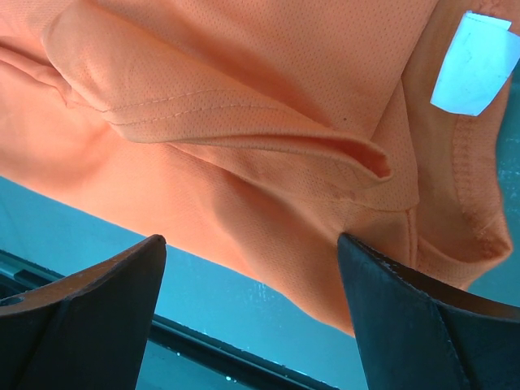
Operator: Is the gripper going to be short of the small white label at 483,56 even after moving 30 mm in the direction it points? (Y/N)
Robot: N
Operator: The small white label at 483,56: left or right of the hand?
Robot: right
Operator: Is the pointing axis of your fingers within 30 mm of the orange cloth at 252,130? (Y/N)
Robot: N
